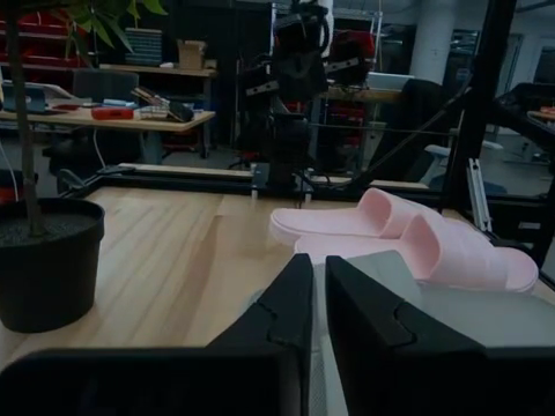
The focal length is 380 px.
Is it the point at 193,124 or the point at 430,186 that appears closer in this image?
the point at 430,186

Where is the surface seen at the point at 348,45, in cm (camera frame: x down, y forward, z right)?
(-23.6, 54.2, 10.3)

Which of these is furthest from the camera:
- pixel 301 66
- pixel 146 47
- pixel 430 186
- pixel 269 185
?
pixel 146 47

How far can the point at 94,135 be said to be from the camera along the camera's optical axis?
246.3 cm

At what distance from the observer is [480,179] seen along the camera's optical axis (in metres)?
0.738

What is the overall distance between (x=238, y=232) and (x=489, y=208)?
541 mm

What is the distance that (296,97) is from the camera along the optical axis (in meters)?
0.536

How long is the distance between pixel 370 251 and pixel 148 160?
2.463 meters

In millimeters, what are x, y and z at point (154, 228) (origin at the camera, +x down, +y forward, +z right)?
(32, 593, -194)

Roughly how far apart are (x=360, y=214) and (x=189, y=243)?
0.249 metres

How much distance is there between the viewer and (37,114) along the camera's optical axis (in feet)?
7.495

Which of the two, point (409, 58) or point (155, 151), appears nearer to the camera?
point (155, 151)

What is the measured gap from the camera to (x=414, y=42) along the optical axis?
176.56 inches

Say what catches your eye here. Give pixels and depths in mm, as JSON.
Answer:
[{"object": "pink slides", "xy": [409, 231], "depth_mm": 406}]

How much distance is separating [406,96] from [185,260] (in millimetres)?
2067

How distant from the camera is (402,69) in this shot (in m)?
4.635

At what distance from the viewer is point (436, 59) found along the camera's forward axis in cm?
452.8

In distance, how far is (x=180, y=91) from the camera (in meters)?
4.605
